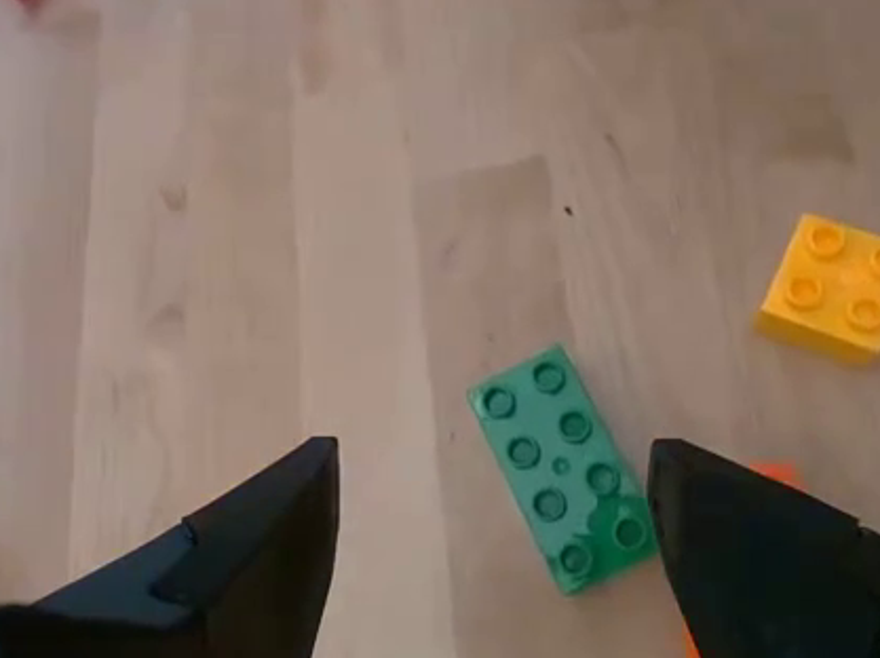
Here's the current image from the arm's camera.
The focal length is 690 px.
1. Along the direction of approach, how far does the green block at x=566, y=467 lie ahead of the tips? In metres, please.
Approx. 0.072 metres.
2. left or right of the jaws: the green block at x=566, y=467
Right.
